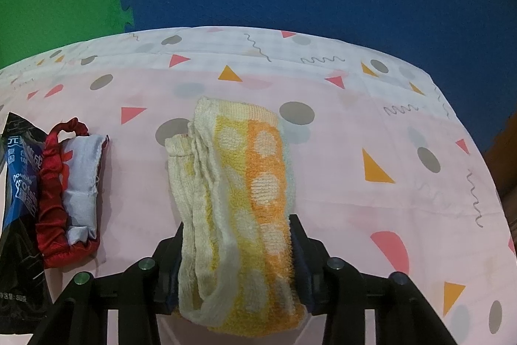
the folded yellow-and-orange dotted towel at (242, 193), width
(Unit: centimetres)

5.0 centimetres

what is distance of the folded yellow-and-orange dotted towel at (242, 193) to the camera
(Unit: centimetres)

10.3 centimetres

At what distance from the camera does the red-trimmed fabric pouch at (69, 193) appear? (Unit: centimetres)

11.3 centimetres

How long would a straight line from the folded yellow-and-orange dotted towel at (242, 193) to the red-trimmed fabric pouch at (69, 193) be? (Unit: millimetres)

110 millimetres

